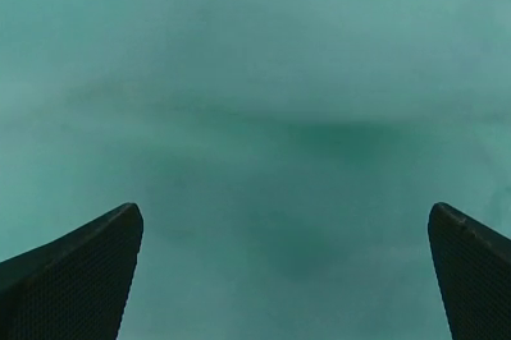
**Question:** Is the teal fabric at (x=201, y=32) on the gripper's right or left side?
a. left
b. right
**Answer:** a

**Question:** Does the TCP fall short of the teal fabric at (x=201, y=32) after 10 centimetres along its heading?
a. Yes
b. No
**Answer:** b

